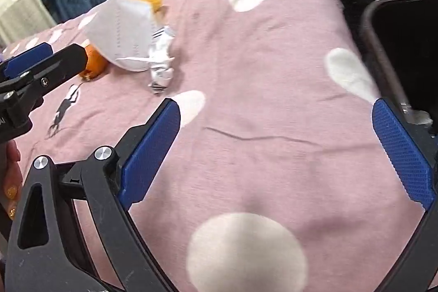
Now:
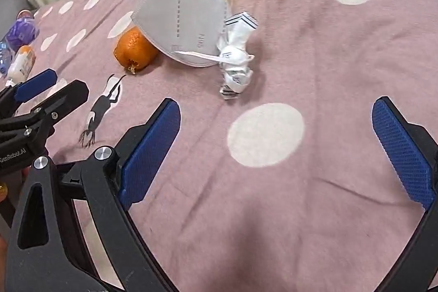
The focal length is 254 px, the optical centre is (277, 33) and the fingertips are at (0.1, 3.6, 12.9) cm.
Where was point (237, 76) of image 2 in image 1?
[160, 71]
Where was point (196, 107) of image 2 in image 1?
[132, 99]
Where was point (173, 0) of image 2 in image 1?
[113, 19]
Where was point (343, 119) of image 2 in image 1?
[230, 92]
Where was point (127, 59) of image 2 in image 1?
[83, 69]
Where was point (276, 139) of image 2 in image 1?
[185, 114]
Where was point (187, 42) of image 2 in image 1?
[126, 51]
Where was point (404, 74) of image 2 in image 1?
[272, 52]
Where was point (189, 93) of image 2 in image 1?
[128, 90]
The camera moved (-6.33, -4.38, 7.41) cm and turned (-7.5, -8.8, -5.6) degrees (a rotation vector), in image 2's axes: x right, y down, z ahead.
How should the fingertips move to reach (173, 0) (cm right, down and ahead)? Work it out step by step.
In image 1: (113, 19)
Lens distortion: too large to triangulate
Depth ≈ 23.7 cm
Right of the camera ≈ -10.4 cm
Down from the camera ≈ -3.3 cm
From the fingertips = (right, down, depth) - fingertips = (-10.4, -3.3, 23.7) - (0.1, 3.6, 12.9) = (-10.5, -6.9, 10.8) cm
Would closing now pinch that exact spot? no
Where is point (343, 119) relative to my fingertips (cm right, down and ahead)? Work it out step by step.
In image 1: (230, 92)
Lens distortion: too large to triangulate
Depth ≈ 17.8 cm
Right of the camera ≈ 5.0 cm
Down from the camera ≈ 6.5 cm
From the fingertips = (right, down, depth) - fingertips = (5.0, 6.5, 17.8) - (0.1, 3.6, 12.9) = (4.9, 2.9, 4.9) cm
Would closing now pinch that exact spot? no
